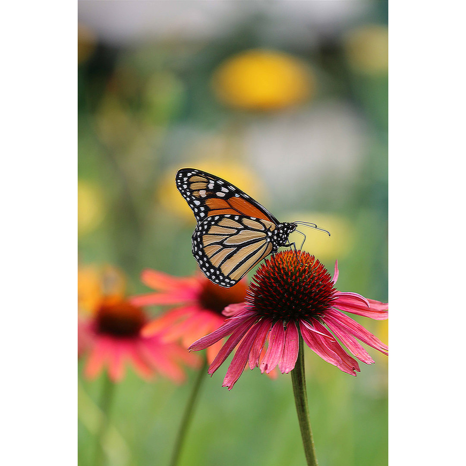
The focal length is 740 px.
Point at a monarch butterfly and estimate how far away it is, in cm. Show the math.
Location: (229, 227)
Endpoints: (176, 174), (262, 259)
Size in pixels = √((262 − 176)² + (259 − 174)²) = 121 px
True size ≈ 6.1 cm
Distance = focal length × true size / size in pixels = 740 × 6.1 / 121 = 37.3 cm
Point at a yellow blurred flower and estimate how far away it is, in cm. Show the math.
Location: (209, 167)
Endpoints: (155, 196), (251, 173)
Size in pixels = √((251 − 155)² + (196 − 173)²) = 99 px
True size ≈ 5.9 cm
Distance = focal length × true size / size in pixels = 740 × 5.9 / 99 = 44.1 cm
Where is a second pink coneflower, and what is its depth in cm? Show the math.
Location: (187, 306)
Endpoints: (131, 300), (243, 300)
Size in pixels = 243 − 131 = 112 px
True size ≈ 5.9 cm
Distance = focal length × true size / size in pixels = 740 × 5.9 / 112 = 39.0 cm
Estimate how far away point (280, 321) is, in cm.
32.4
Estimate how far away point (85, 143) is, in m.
0.442
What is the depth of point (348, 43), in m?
0.447
